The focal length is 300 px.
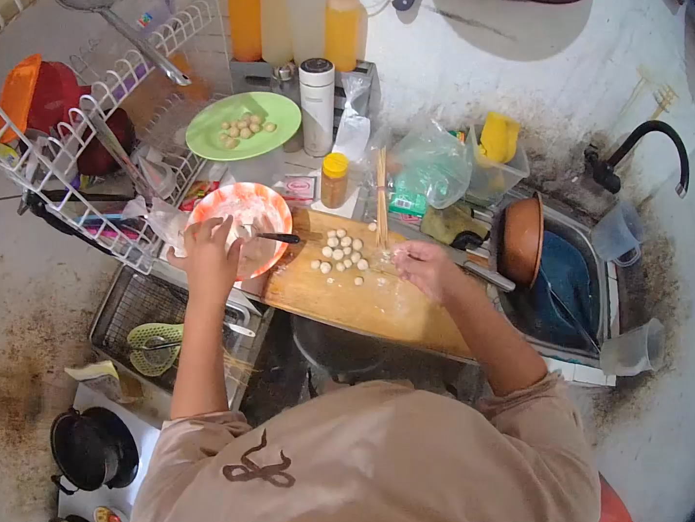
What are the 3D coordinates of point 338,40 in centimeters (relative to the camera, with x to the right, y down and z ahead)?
(-0.3, -41.2, 45.0)

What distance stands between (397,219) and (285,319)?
2.475 feet

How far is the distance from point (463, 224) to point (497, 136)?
20.2 cm

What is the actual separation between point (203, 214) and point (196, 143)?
0.431 ft

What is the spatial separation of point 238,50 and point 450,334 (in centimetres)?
68.8

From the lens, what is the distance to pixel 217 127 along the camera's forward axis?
455 mm

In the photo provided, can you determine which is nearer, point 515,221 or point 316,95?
point 316,95

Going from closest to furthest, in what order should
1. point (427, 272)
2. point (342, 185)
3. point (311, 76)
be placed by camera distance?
point (427, 272), point (311, 76), point (342, 185)

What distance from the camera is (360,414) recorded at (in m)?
0.265

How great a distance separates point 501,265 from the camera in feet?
1.950

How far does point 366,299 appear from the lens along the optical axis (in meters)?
0.503

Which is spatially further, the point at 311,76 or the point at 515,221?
the point at 515,221

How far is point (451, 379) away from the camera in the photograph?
158.5cm

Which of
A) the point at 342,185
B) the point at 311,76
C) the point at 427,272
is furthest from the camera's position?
the point at 342,185

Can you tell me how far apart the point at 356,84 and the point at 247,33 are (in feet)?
0.801

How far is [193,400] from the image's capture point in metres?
0.325

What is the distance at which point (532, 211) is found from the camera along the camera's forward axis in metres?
0.544

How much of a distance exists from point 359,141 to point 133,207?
427 mm

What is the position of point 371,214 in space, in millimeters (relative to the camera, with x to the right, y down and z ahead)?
(50, -95, 607)

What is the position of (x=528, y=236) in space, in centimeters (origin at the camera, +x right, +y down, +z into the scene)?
(38.6, -5.0, 54.9)

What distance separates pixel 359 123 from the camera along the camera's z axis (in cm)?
52.3

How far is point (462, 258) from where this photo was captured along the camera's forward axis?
21.80 inches

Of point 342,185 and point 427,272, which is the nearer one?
point 427,272
